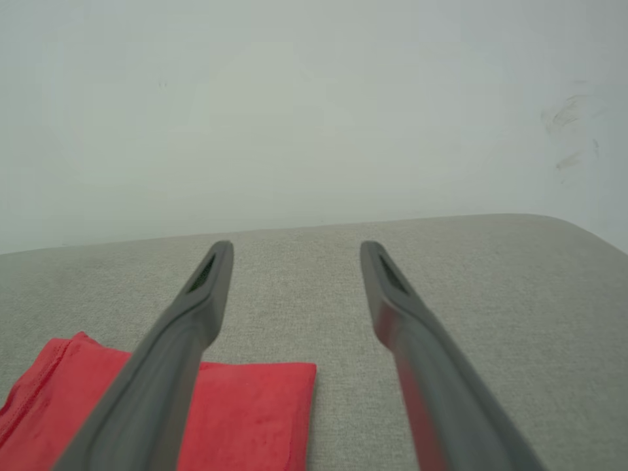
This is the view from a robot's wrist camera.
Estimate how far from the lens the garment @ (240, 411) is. About 8.3 inches
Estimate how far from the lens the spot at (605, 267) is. About 14.3 inches
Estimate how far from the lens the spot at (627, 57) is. About 21.7 inches
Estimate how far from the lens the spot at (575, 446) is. About 7.9 inches
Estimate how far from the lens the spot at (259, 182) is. About 26.3 inches
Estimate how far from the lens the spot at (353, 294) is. About 13.2 inches
